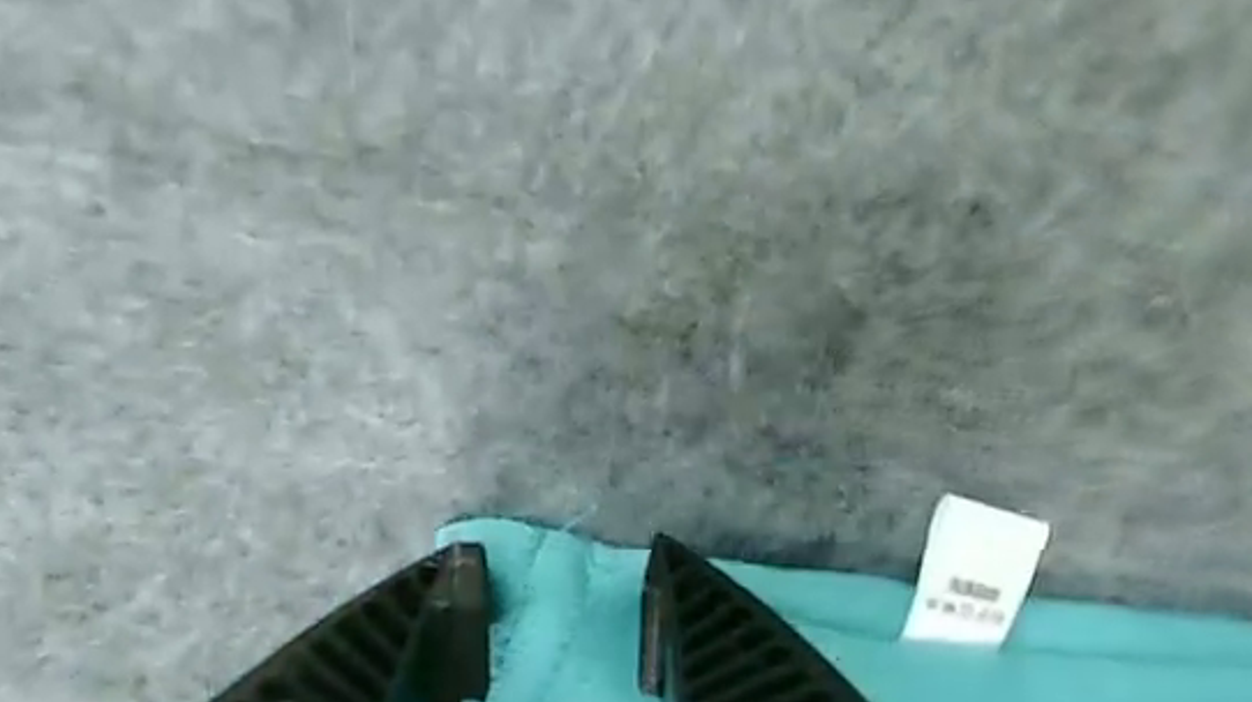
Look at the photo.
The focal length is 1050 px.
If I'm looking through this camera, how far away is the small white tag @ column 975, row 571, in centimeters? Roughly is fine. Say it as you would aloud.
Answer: Thirteen centimetres.
